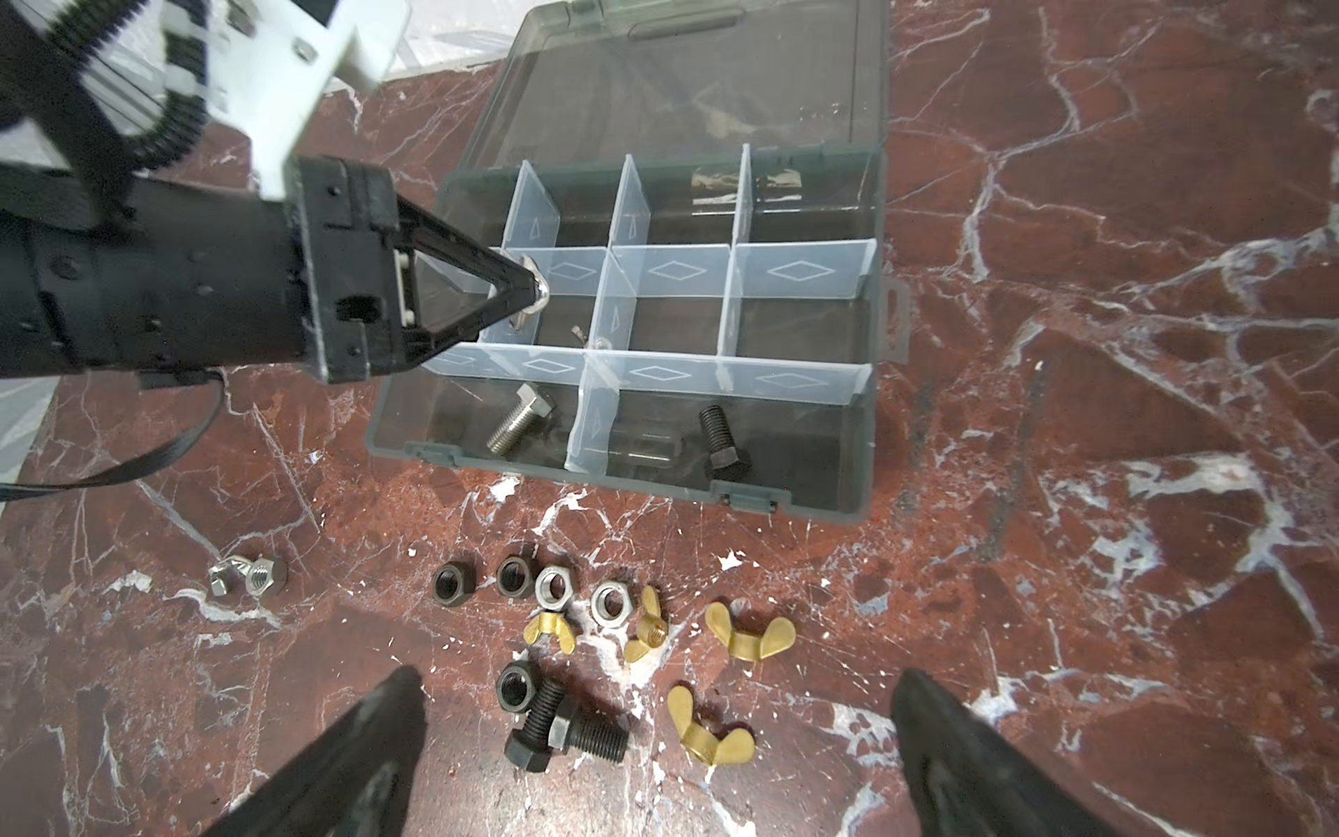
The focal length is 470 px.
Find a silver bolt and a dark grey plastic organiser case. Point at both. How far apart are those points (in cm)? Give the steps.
Silver bolt: at (532, 408), depth ≈ 30.6 cm
Dark grey plastic organiser case: at (671, 164), depth ≈ 29.8 cm
Gap across the image ≈ 17.0 cm
Depth gap = 30.6 − 29.8 = 0.8 cm
Total distance = √(gap across the image² + depth gap²) = √(17.0² + 0.8²) = 17.0 cm
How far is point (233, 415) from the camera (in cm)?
40.9
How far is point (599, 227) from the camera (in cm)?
35.4
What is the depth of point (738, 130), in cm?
34.6
